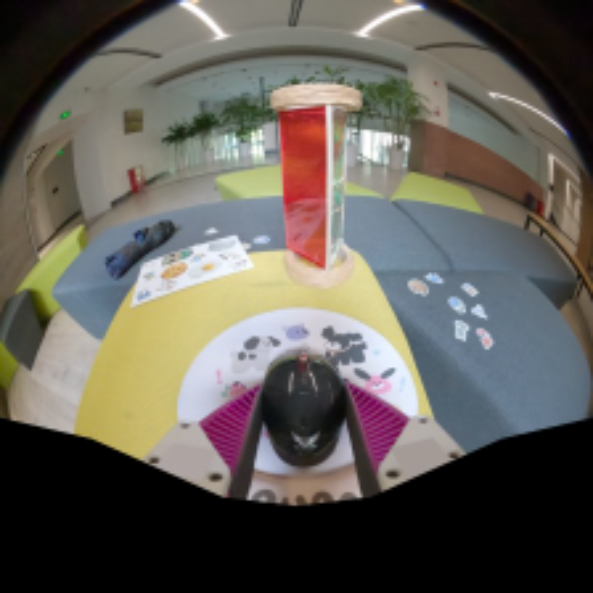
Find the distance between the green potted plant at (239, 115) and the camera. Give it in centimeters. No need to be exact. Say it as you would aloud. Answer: Four hundred thirty-five centimetres
